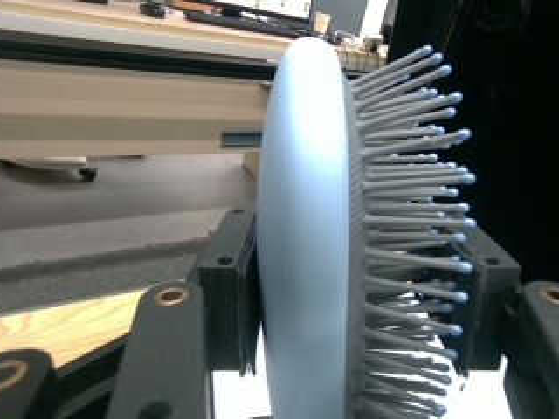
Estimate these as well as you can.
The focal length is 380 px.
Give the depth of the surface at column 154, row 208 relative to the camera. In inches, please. approx. 63.7 in
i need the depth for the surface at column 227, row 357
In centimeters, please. approx. 8.2 cm
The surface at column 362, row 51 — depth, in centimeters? approx. 144.9 cm
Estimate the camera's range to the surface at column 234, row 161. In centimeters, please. approx. 215.4 cm
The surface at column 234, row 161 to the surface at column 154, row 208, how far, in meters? approx. 0.658 m
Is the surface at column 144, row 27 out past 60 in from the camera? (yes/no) no
